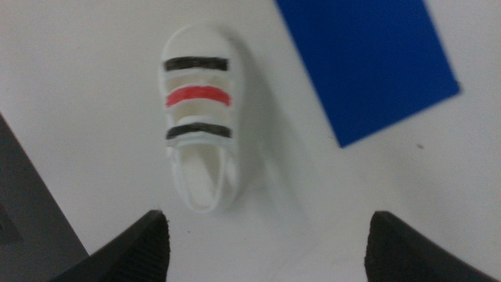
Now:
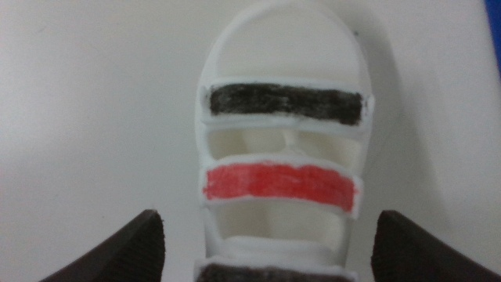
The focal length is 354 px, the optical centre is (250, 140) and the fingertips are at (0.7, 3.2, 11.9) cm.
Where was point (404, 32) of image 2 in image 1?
[253, 38]
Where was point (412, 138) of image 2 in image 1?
[267, 87]
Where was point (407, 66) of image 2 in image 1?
[257, 53]
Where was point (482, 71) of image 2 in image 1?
[291, 52]
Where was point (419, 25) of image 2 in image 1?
[259, 34]
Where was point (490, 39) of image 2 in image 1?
[291, 38]
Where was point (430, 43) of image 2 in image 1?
[266, 42]
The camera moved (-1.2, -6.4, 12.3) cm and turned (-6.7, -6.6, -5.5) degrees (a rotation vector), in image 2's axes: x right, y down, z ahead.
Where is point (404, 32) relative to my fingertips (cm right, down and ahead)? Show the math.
In image 1: (253, 38)
Lens distortion: small
With the camera's turn undone = (253, 38) rotated by (6.7, 6.6, 5.5) degrees = (307, -7)
Shift in x = 307 - 404 = -97 px
Pixels from centre = 307 - 250 = 57 px
Depth = (focal length * move right - pixels from centre * move ahead) / shift = (354 * (-1.2) - 57 * 12.3) / (-97) = (-424.8 - 701.1) / (-97) = -1125.9 / (-97) = 11.6 cm
Right of the camera = (x - centre x) * depth / focal length = (404 - 250) * 11.6 / 354 = 5.0 cm
Down from the camera = (y - centre y) * depth / focal length = (32 - 140) * 11.6 / 354 = -3.5 cm
From the fingertips = (right, down, depth) - fingertips = (5.0, -3.5, 11.6) - (0.7, 3.2, 11.9) = (4.3, -6.7, -0.3) cm
Between the fingers? no
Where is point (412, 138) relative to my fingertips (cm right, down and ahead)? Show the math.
In image 1: (267, 87)
Lens distortion: small
With the camera's turn undone = (267, 87) rotated by (6.7, 6.6, 5.5) degrees = (316, 47)
Shift in x = 316 - 412 = -96 px
Pixels from centre = 316 - 250 = 66 px
Depth = (focal length * move right - pixels from centre * move ahead) / shift = (354 * (-1.2) - 66 * 12.3) / (-96) = (-424.8 - 811.8) / (-96) = -1236.6 / (-96) = 12.9 cm
Right of the camera = (x - centre x) * depth / focal length = (412 - 250) * 12.9 / 354 = 5.9 cm
Down from the camera = (y - centre y) * depth / focal length = (138 - 140) * 12.9 / 354 = -0.1 cm
From the fingertips = (right, down, depth) - fingertips = (5.9, -0.1, 12.9) - (0.7, 3.2, 11.9) = (5.2, -3.3, 1.0) cm
Between the fingers? no
